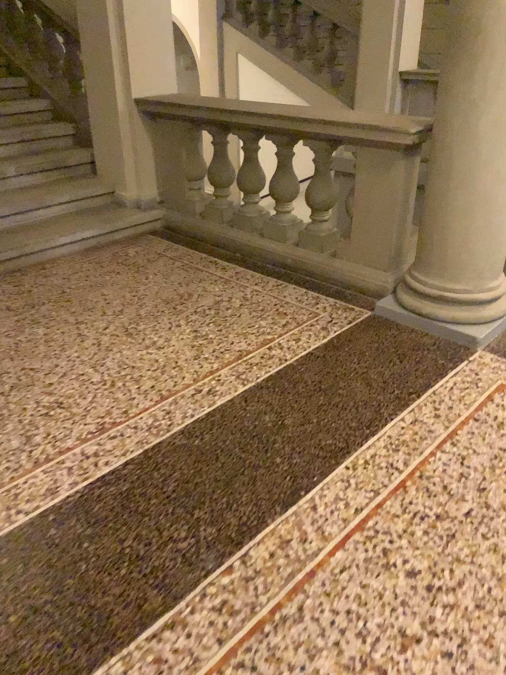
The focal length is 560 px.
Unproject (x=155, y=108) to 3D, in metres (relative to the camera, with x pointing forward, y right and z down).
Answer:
(3.53, -0.60, -1.39)

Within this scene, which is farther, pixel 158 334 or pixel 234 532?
pixel 158 334

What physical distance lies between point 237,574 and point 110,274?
7.34ft

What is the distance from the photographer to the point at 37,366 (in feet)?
7.88

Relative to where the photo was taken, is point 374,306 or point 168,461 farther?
point 374,306

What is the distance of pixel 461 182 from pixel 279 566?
1.69 meters

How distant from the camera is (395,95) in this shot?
2471 mm

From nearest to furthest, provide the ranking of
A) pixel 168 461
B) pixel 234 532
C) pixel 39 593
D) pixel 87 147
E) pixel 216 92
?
pixel 39 593 < pixel 234 532 < pixel 168 461 < pixel 216 92 < pixel 87 147

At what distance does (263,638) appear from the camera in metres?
1.32

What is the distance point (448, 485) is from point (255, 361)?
962 mm

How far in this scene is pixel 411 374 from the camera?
7.69 feet

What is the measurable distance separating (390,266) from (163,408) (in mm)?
1365

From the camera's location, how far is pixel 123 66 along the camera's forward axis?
3613 mm

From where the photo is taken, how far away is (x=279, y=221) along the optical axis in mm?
3377

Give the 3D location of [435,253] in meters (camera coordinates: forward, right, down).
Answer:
(2.56, 0.83, -0.35)

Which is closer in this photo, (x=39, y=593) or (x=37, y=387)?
(x=39, y=593)

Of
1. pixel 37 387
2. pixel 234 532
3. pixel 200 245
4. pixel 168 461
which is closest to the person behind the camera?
pixel 234 532

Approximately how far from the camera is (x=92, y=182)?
4.07m

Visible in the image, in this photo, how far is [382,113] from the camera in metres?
2.57

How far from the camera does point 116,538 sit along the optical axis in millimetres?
1584

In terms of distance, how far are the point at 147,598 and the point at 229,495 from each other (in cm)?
41

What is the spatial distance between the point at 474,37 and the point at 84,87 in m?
2.74

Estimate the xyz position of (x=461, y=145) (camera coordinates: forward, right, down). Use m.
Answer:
(2.29, 0.85, -0.75)
